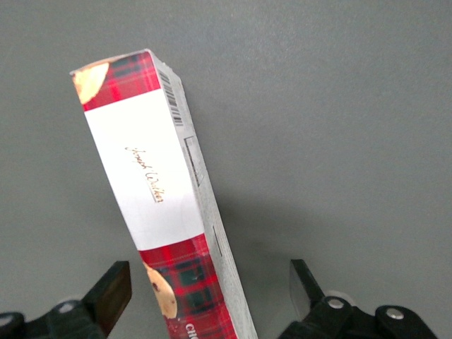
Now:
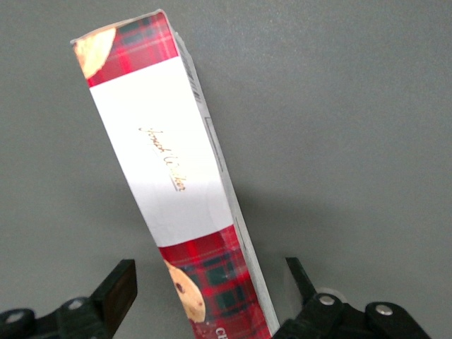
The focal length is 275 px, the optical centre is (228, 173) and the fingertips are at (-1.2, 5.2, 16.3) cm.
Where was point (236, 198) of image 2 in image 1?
[217, 207]
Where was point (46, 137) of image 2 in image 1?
[46, 145]
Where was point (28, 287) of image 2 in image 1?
[23, 284]
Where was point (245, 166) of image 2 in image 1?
[226, 179]
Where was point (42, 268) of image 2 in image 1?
[38, 266]
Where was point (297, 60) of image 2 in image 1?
[276, 85]
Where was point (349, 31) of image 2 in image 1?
[323, 62]
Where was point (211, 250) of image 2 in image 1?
[183, 255]
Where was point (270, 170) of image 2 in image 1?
[250, 183]
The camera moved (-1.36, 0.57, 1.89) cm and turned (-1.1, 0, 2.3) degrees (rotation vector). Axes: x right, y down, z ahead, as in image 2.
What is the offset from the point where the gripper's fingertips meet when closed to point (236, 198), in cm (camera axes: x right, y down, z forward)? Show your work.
Same point in image 1: (217, 207)
Lens distortion: small
Corrected for the turn = (217, 207) rotated by (1.1, 0, -2.3) degrees = (218, 202)
Parallax in x = 218 - 236 = -18 px
Pixels from centre = 218 - 228 = -10 px
Depth = (focal length · move right - pixels from centre · move ahead) / parallax = (275 · (-1.36) - (-10) · 1.89) / (-18) = (-374 - (-18.9)) / (-18) = -355.1 / (-18) = 19.7 cm
Right of the camera = (x - centre x) · depth / focal length = (236 - 228) · 19.7 / 275 = 0.6 cm
Down from the camera = (y - centre y) · depth / focal length = (198 - 173) · 19.7 / 275 = 1.8 cm
Offset = (right, down, depth) - fingertips = (0.6, 1.8, 19.7) - (-1.2, 5.2, 16.3) = (1.8, -3.4, 3.4) cm
Would closing now pinch that exact spot? no
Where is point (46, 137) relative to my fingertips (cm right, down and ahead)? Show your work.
Same point in image 1: (46, 145)
Lens distortion: small
Corrected for the turn = (46, 145) rotated by (1.1, 0, -2.3) degrees = (45, 147)
Parallax in y = 147 - 137 = 10 px
Pixels from centre = 147 - 173 = -26 px
Depth = (focal length · move down - pixels from centre · move ahead) / parallax = (275 · 0.57 - (-26) · 1.89) / 10 = (156.75 - (-49.14)) / 10 = 205.89 / 10 = 20.6 cm
Right of the camera ≈ -13.8 cm
Down from the camera ≈ -2.7 cm
Offset = (right, down, depth) - fingertips = (-13.8, -2.7, 20.6) - (-1.2, 5.2, 16.3) = (-12.6, -7.9, 4.3) cm
Would closing now pinch that exact spot? no
